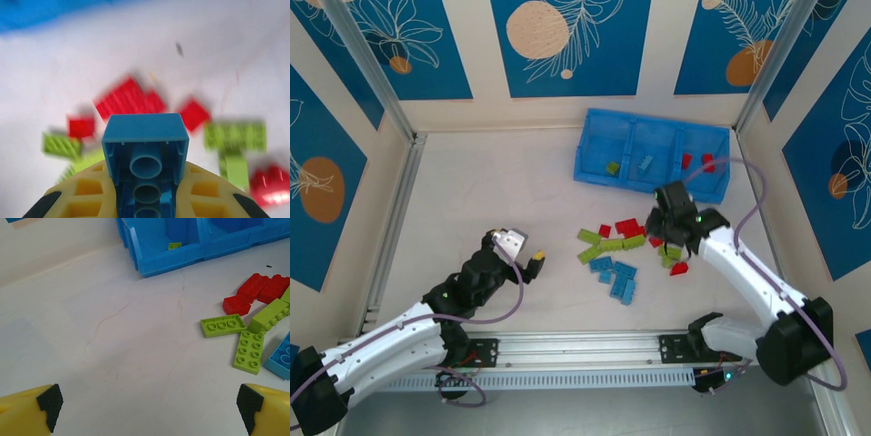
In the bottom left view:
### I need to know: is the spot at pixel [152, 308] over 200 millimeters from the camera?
yes

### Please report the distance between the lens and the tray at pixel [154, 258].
367 millimeters

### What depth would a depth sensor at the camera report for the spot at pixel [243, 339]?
260 millimeters

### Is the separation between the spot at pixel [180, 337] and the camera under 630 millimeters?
yes

